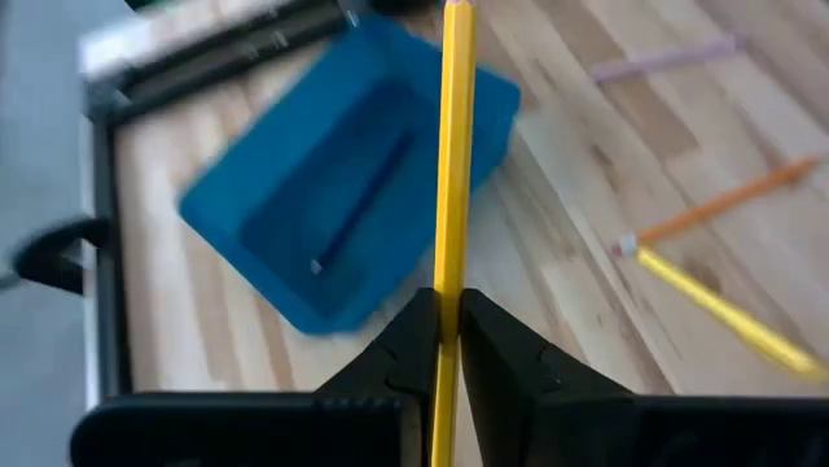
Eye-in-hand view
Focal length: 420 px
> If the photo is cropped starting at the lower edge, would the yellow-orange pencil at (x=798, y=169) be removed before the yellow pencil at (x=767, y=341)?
no
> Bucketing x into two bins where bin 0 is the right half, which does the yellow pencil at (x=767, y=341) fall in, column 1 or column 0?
column 0
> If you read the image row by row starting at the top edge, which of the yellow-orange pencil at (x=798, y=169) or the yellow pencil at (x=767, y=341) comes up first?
the yellow-orange pencil
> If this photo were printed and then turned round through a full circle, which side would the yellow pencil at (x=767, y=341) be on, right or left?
right
